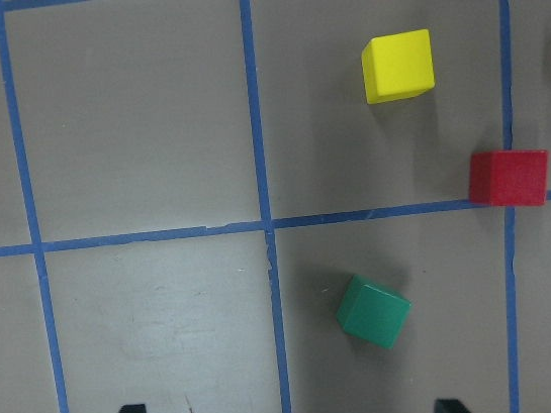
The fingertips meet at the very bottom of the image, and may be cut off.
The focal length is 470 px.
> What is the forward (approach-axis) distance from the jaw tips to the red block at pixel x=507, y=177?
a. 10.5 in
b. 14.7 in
a.
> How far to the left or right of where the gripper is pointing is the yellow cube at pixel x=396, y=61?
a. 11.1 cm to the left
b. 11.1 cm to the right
b.
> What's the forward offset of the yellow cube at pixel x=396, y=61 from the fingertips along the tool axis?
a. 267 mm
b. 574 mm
a.
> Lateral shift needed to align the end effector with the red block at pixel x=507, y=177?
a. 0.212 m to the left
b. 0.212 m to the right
b.
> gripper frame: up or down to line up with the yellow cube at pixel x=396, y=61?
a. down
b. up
b.
